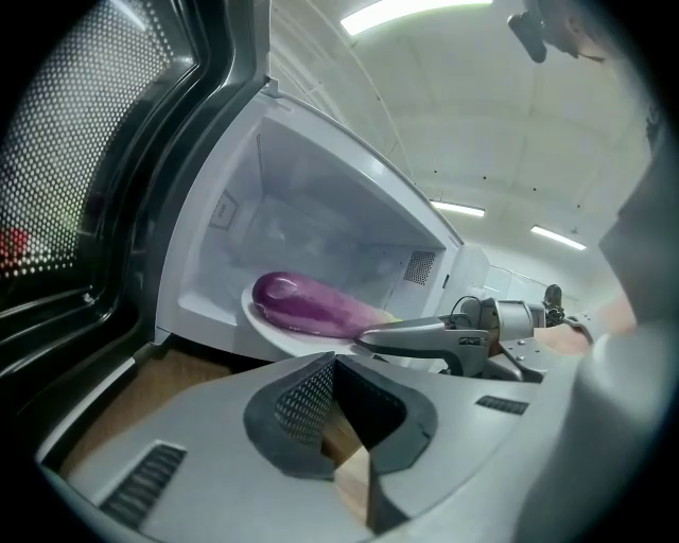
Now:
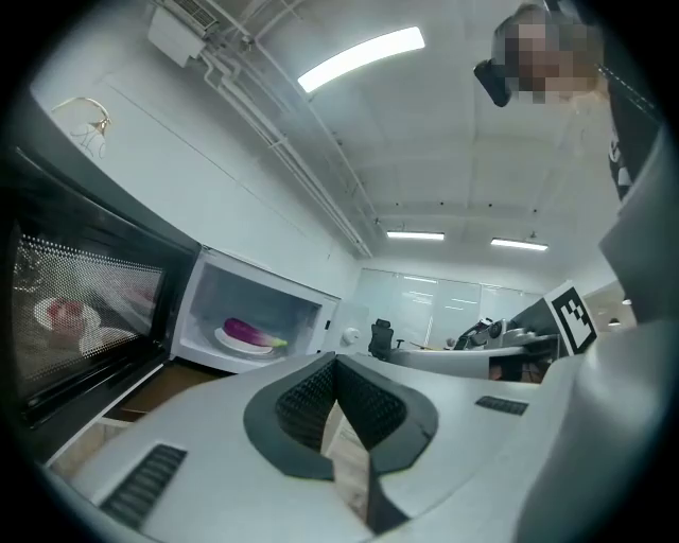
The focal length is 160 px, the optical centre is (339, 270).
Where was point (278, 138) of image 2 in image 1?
[313, 85]
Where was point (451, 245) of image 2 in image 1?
[490, 225]
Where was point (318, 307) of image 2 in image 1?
[438, 252]
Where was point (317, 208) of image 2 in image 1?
hidden
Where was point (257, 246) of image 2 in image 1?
hidden
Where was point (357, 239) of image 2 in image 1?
hidden
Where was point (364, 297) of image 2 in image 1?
hidden
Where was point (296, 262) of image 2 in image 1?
hidden
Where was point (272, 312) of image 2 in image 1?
[328, 263]
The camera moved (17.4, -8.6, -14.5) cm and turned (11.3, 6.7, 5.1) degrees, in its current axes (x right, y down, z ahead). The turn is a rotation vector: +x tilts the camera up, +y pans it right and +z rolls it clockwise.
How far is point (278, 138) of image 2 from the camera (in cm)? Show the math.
Same point in image 1: (313, 85)
Lens distortion: too large to triangulate
Estimated depth ≈ 177.0 cm
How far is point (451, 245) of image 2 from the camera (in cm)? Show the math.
Same point in image 1: (490, 225)
Lens distortion: too large to triangulate
Estimated depth ≈ 382.7 cm
